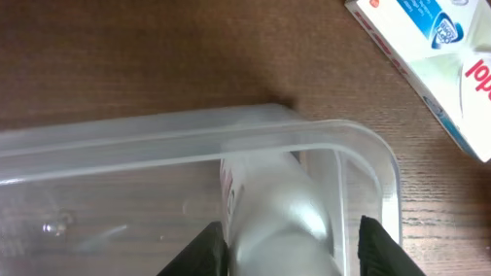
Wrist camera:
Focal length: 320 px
need to line the fingers up with the container at pixel (97,191), which way, left or right?
[1] left [2] right
1
Along the gripper's pointing direction, how far is the fingertip plane from the container at pixel (97,191)?
[1] 37.0 centimeters [2] 7.7 centimeters [3] 3.5 centimeters [4] 16.9 centimeters
2
